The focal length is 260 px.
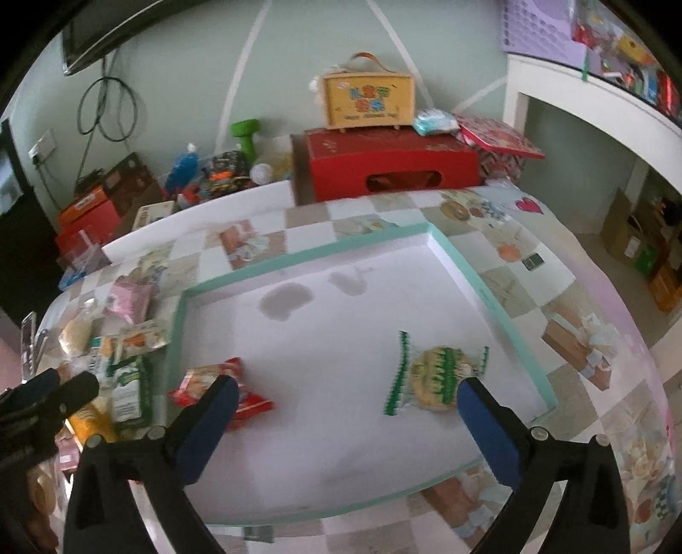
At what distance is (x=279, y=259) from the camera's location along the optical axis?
26.4 centimetres

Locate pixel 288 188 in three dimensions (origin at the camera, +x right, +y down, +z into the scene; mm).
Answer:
(-88, -172, 372)

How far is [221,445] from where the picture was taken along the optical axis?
0.573 ft

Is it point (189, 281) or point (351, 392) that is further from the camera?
point (189, 281)

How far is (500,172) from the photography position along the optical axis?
0.501 meters

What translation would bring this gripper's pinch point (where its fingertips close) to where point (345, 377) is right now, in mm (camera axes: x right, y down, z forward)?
(-1, 26, 78)

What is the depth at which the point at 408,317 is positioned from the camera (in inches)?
9.36

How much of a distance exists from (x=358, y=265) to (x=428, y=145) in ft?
1.106

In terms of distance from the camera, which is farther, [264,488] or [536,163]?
[536,163]

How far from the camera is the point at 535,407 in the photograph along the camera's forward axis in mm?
161

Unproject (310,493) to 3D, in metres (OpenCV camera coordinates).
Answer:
(-0.025, 0.139, 0.150)

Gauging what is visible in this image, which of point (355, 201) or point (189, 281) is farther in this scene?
point (355, 201)

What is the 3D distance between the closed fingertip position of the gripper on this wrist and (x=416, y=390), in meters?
0.074

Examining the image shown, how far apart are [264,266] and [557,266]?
0.327 m

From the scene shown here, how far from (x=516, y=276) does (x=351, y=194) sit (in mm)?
306

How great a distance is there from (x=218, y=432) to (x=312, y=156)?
1.482ft

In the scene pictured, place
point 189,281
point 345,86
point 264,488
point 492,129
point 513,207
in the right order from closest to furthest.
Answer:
point 264,488
point 189,281
point 513,207
point 345,86
point 492,129

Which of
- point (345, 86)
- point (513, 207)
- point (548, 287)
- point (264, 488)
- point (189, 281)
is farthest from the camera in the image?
point (345, 86)

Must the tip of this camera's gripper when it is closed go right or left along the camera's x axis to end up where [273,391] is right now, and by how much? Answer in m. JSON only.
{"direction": "left", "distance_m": 0.061}

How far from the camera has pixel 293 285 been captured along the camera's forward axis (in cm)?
27.6

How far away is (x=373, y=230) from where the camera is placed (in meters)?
0.321

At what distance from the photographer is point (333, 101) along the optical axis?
1.433 feet

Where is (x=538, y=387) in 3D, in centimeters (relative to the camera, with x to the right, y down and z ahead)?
(15.4, 6.9, 15.9)

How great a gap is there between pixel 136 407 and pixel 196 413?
0.187 metres

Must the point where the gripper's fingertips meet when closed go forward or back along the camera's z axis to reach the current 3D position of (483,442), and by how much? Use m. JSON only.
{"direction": "back", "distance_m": 0.054}

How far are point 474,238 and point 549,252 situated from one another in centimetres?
10.2

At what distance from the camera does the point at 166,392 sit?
176 millimetres
